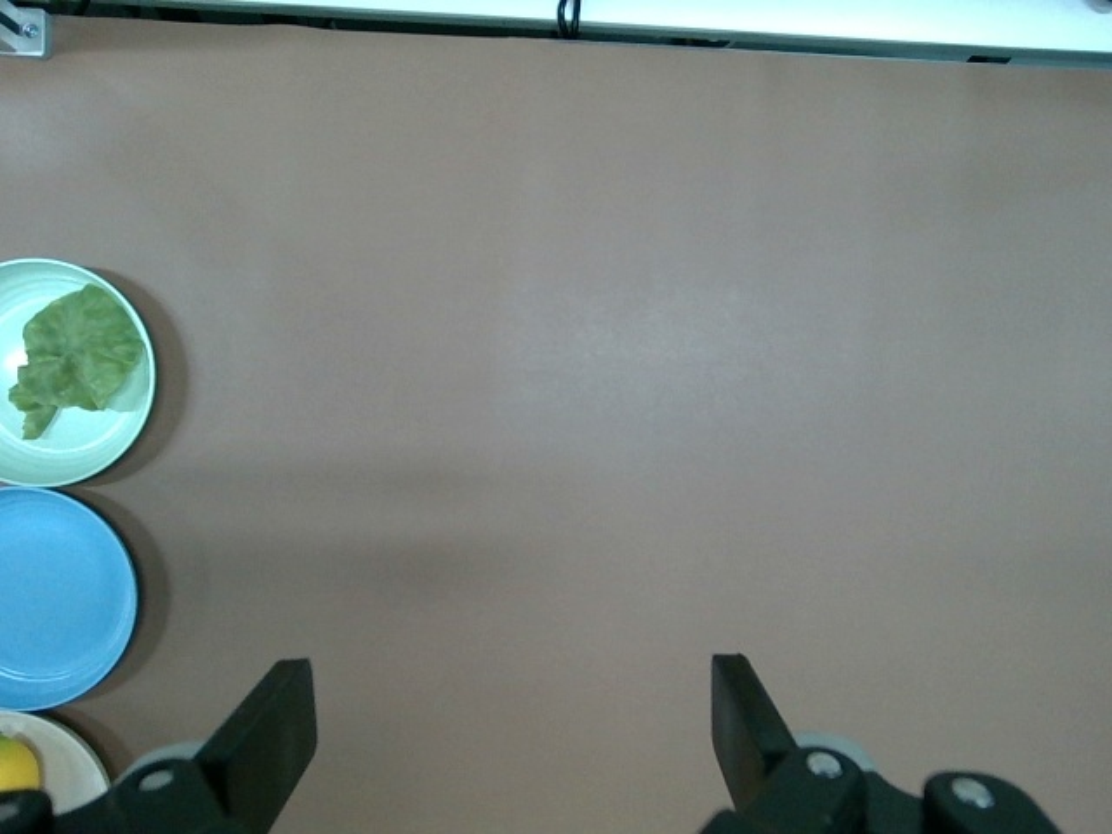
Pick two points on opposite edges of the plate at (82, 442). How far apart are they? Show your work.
Physical size: about 18.7 cm
Edge pixels: (77, 266), (77, 480)
Apparent size = 480 - 266 = 214 px
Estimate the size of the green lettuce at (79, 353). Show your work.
Physical size: about 11.2 cm
Edge pixels: (18, 381), (135, 329)
Apparent size = sqrt((135 - 18)^2 + (381 - 329)^2) = 128 px
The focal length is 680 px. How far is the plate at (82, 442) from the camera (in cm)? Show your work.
Distance from the camera = focal length * physical size / apparent size = 680 * 18.7 / 214 = 59.4 cm
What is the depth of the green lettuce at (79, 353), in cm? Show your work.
Distance from the camera = focal length * physical size / apparent size = 680 * 11.2 / 128 = 59.5 cm
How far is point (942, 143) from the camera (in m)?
0.61
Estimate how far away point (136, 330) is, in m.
0.59
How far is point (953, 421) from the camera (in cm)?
62.3
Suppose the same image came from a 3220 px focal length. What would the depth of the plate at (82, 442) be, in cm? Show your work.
Distance from the camera = focal length * physical size / apparent size = 3220 * 18.7 / 214 = 281.4 cm
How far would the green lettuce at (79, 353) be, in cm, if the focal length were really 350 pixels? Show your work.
Distance from the camera = focal length * physical size / apparent size = 350 * 11.2 / 128 = 30.6 cm
